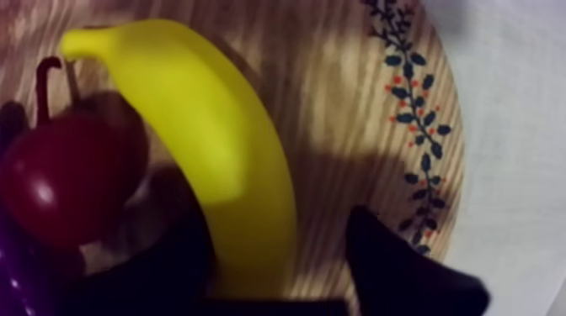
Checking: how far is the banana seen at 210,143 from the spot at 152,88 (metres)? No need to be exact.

Approximately 0.02 m

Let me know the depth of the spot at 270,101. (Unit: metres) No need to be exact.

Approximately 0.11 m

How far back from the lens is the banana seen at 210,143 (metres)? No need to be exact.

Approximately 0.08 m

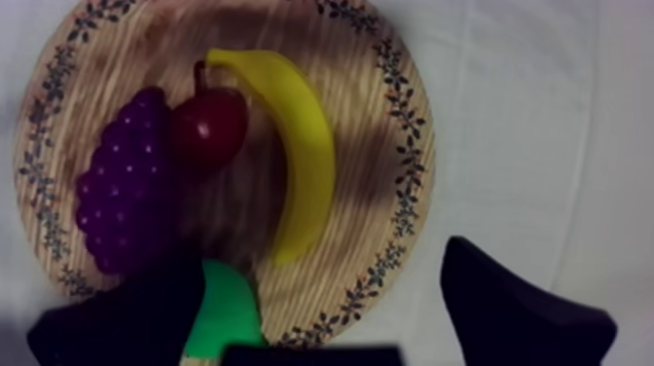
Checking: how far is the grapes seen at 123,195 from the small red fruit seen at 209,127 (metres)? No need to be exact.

Approximately 0.06 m

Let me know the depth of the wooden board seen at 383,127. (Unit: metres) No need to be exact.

Approximately 0.26 m

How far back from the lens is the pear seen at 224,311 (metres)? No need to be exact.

Approximately 0.20 m

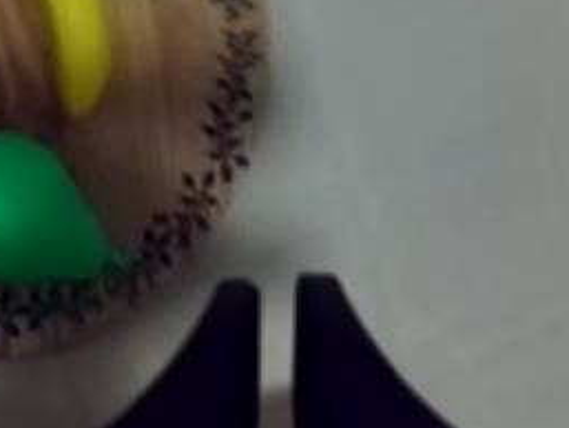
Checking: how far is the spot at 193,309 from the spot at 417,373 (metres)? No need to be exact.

Approximately 0.13 m

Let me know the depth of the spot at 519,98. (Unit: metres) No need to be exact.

Approximately 0.48 m

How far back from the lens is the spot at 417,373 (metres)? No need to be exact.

Approximately 0.45 m

